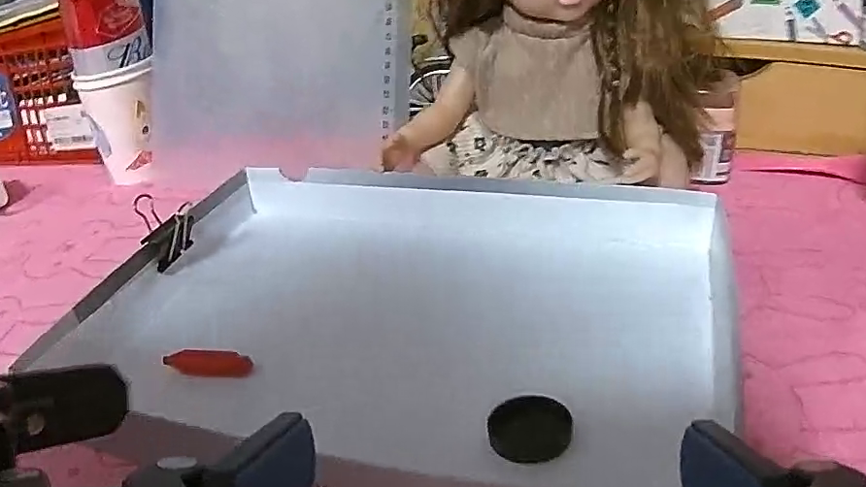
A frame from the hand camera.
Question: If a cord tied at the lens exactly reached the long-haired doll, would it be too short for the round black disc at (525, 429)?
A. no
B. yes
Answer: A. no

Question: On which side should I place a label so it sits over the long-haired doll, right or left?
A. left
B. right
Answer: B. right

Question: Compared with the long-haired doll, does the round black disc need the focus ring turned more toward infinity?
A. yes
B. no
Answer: B. no

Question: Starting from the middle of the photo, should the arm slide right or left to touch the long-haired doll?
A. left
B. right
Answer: B. right

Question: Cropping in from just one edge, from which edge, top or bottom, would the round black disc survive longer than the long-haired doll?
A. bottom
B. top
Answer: B. top

